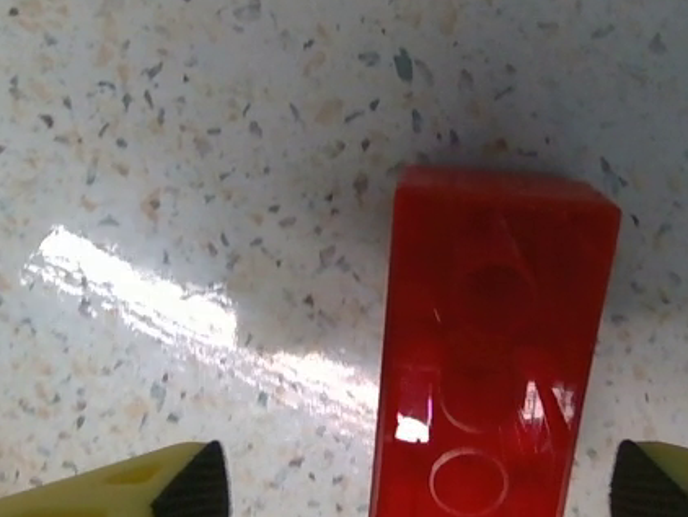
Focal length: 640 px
**Camera distance of pixel (670, 251)?**
10.8 cm

**Camera distance of pixel (274, 167)?**
11.3 cm

**Camera distance of pixel (636, 346)?**
11.4 cm

**Camera distance of pixel (607, 478)?**
12.4 cm

